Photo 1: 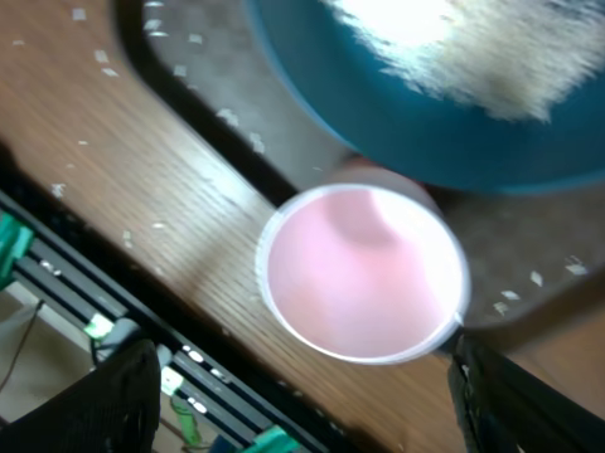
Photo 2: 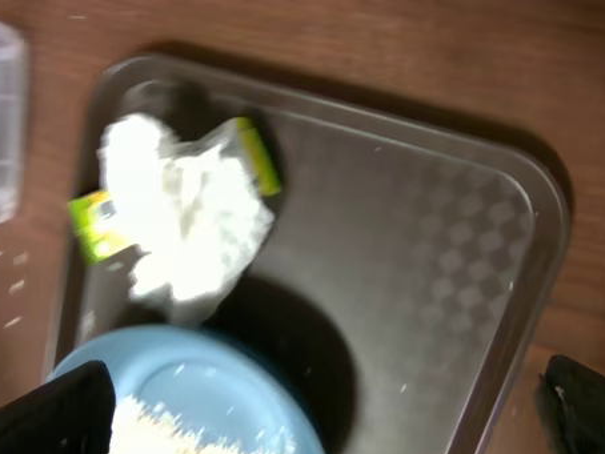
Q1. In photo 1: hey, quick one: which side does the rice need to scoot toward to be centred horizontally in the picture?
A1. left

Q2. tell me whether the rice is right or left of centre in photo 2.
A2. left

